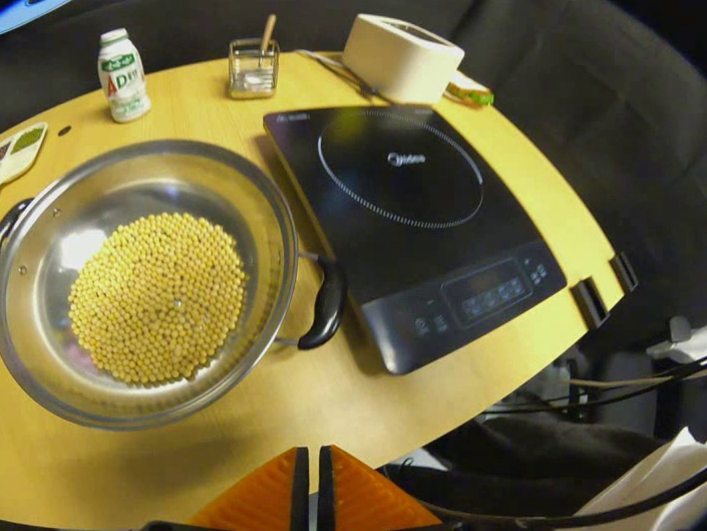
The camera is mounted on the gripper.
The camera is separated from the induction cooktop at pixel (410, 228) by 30 cm.
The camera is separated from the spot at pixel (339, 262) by 27 cm.
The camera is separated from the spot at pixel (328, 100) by 47 cm.
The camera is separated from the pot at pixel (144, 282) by 25 cm.
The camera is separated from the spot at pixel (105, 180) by 24 cm.
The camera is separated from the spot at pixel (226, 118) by 40 cm.
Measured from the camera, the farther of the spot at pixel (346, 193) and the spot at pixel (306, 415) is the spot at pixel (346, 193).
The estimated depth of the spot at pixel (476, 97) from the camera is 54 cm.
